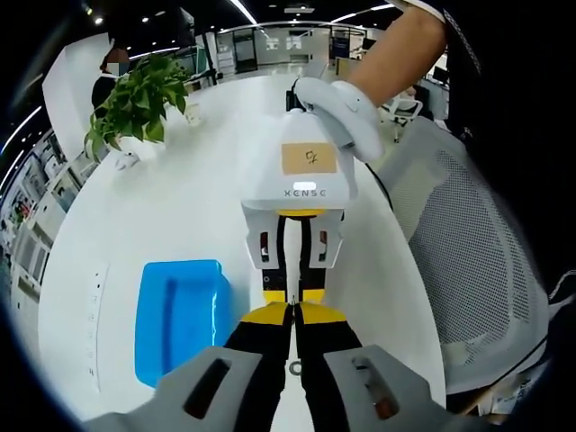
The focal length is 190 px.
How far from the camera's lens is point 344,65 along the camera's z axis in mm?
3654

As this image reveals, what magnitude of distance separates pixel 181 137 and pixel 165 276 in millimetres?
540

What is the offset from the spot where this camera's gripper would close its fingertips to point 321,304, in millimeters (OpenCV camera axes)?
(33, 50, 100)

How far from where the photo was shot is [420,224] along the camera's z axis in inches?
12.02

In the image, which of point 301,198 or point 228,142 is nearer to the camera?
point 301,198

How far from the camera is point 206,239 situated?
284mm

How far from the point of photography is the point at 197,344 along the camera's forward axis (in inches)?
7.08

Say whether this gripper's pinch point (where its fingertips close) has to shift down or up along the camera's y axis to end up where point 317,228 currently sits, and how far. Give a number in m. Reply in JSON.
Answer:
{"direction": "up", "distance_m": 0.049}

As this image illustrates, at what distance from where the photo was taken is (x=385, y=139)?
1.86 meters

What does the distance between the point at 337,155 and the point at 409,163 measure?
299mm

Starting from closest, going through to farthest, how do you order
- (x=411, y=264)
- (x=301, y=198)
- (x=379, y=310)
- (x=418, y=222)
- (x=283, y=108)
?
(x=301, y=198)
(x=379, y=310)
(x=411, y=264)
(x=418, y=222)
(x=283, y=108)

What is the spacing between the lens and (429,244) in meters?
0.26

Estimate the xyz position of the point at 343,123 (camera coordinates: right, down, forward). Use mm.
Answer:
(26, -47, 84)

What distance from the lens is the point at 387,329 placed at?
0.18m

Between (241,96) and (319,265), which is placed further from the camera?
(241,96)

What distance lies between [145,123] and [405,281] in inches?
26.94

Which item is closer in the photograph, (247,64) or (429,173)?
(429,173)

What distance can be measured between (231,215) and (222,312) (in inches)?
6.67

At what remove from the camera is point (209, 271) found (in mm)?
210

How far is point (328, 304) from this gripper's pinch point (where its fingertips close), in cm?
11.9

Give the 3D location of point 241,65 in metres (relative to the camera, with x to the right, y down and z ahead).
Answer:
(-1.605, -4.851, 4.491)

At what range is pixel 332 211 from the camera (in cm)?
15.3

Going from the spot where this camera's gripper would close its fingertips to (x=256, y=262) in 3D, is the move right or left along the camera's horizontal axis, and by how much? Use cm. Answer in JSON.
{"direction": "left", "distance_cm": 3.4}

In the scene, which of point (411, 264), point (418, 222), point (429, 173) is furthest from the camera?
point (418, 222)

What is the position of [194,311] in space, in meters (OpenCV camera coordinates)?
(-0.130, 0.127, 0.208)

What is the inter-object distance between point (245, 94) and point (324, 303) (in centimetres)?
101.4

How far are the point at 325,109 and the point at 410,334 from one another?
263 mm
